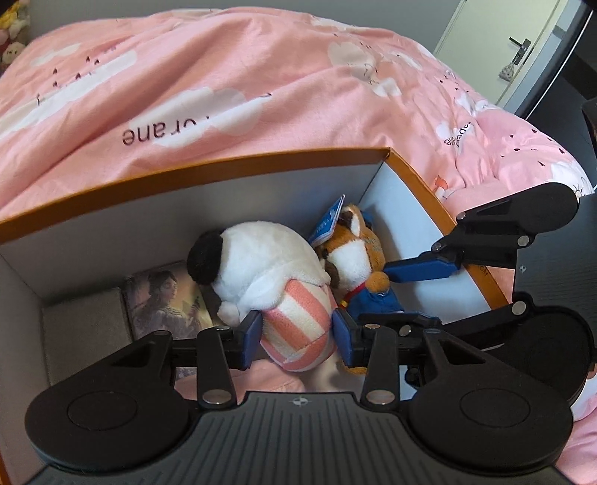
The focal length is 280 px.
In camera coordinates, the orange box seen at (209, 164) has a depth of 13.4 cm.
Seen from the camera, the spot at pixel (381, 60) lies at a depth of 63.2 cm.
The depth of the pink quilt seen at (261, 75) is 30.3 cm.
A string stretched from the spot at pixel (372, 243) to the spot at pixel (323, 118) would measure 18.6 cm.
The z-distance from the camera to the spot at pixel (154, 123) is 24.7 cm.
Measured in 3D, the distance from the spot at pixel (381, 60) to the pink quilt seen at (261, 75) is 53.6 cm.
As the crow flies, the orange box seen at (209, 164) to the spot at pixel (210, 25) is 30.6 cm.
